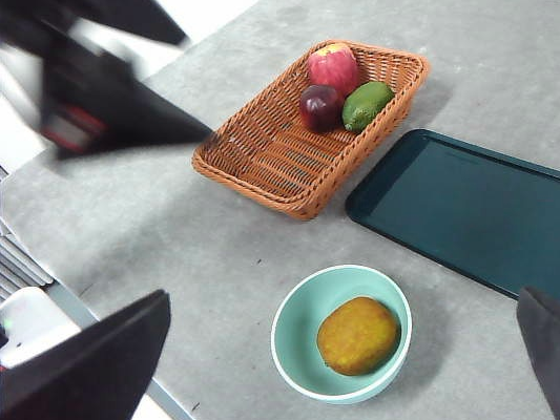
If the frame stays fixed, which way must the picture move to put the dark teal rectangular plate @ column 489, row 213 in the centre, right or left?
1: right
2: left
2
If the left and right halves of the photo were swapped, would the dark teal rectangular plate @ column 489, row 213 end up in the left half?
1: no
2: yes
2
